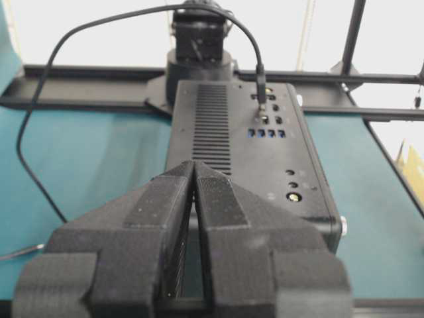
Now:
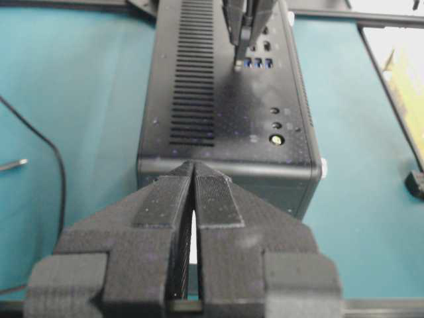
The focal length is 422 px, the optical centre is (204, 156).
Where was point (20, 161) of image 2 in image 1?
[37, 246]
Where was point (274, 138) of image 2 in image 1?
[291, 195]
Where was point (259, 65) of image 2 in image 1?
[272, 136]
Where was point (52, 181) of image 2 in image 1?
hidden
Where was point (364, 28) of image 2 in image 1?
[371, 122]
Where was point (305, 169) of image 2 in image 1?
[324, 223]
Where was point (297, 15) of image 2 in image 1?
[307, 112]
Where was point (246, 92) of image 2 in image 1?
[262, 157]
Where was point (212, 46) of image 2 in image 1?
[227, 121]
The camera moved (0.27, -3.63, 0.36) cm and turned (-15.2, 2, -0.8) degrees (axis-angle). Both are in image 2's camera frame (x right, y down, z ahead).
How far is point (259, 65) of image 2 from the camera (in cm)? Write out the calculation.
Same point in image 1: (272, 136)
Lens distortion: small
Without the rotation = (272, 136) rotated by (15.2, -2, 0.8) degrees = (261, 21)
Shift in y = 21 - 65 = -44 px
Pixels from centre = 21 - 156 = -135 px
Depth = (focal length * move down - pixels from centre * move ahead) / shift = (422 * (-3.63) - (-135) * 0.36) / (-44) = (-1531.86 - (-48.6)) / (-44) = -1483.26 / (-44) = 33.7 cm
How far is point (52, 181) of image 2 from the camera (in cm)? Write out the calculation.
Same point in image 1: hidden, so can't triangulate
Depth: about 48.7 cm
